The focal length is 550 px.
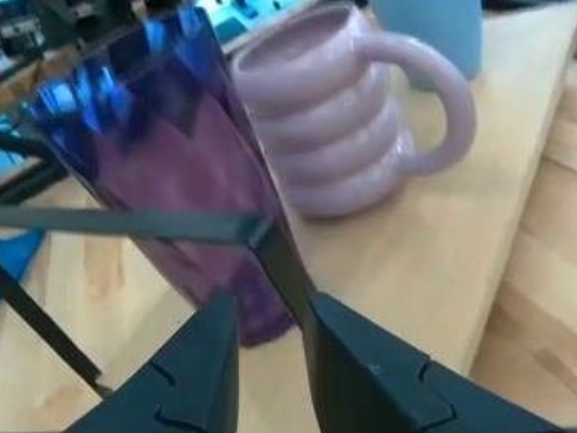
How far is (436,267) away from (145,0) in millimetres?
416

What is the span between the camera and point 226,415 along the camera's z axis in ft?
0.238

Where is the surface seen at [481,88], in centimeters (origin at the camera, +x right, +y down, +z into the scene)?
(13.4, -8.9, 39.9)

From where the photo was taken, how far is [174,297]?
0.347 metres

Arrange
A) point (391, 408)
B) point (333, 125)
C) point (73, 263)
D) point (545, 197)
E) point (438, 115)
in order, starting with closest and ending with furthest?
1. point (391, 408)
2. point (333, 125)
3. point (545, 197)
4. point (438, 115)
5. point (73, 263)

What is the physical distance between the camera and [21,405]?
0.393 m

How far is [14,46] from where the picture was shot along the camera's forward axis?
1.745ft

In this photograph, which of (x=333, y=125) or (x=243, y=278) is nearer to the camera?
(x=243, y=278)

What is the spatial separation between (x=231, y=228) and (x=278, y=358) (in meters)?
0.164

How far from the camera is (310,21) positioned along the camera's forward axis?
1.091ft

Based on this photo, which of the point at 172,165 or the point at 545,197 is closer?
the point at 172,165

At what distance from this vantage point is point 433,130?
38.1cm

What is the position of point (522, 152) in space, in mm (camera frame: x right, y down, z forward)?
(132, -36, 327)

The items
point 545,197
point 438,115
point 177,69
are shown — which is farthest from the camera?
point 438,115

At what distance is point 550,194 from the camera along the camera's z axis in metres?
0.356

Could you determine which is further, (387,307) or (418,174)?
(418,174)

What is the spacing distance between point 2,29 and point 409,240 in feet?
1.502

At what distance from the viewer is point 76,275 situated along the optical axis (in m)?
0.513

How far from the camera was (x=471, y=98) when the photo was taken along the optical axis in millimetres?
273

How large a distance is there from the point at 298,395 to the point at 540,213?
7.63 inches

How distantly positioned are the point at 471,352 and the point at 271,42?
20.6 centimetres

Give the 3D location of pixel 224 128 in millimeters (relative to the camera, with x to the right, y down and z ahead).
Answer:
(-27, -36, 224)

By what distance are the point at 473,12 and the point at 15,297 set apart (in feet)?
1.124
